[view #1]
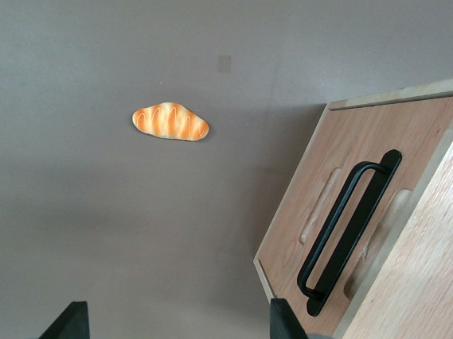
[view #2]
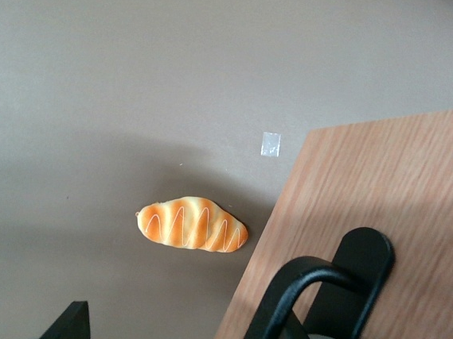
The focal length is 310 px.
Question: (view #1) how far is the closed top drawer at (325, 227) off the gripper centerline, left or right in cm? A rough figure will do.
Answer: Something like 16 centimetres to the right.

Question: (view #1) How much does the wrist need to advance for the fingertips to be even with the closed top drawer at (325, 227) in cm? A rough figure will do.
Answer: About 19 centimetres, forward only.

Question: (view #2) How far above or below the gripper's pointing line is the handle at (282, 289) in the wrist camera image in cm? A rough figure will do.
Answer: Estimate: 2 centimetres up.

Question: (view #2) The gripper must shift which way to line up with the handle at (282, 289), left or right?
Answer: Hmm, right.

